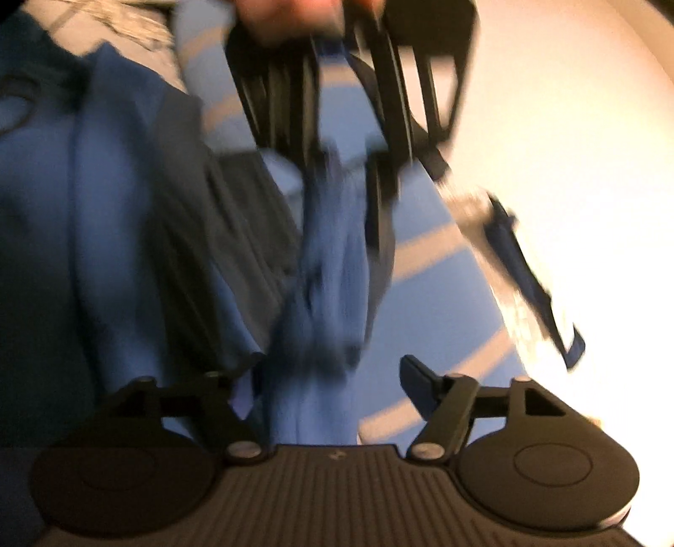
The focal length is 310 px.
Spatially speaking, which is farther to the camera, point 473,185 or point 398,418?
point 473,185

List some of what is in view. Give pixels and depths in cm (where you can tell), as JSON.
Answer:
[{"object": "garment", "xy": [333, 261]}, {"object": "dark strap", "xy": [517, 266], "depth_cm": 54.8}]

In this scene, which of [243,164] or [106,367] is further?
[243,164]

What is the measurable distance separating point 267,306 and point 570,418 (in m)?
0.35

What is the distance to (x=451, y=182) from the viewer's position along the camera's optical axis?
0.60m

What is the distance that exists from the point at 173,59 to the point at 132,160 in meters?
0.47

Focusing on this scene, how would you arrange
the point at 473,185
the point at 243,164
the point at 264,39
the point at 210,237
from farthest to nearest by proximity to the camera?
the point at 473,185 → the point at 243,164 → the point at 210,237 → the point at 264,39

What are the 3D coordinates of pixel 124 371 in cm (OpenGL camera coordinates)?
(-12.5, -5.2, -15.1)

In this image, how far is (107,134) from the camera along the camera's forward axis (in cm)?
19.4

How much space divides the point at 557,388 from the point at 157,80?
939 mm

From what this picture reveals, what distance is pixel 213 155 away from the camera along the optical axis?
0.41 m

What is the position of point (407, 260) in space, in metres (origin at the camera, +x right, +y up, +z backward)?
(0.112, 0.037, -0.469)

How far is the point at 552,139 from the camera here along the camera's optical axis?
0.70 meters

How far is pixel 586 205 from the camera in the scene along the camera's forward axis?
686 millimetres

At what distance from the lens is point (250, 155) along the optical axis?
0.42 m

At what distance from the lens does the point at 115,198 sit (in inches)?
7.65

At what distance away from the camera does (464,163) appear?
76.5 centimetres

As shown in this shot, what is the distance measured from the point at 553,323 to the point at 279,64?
0.68m
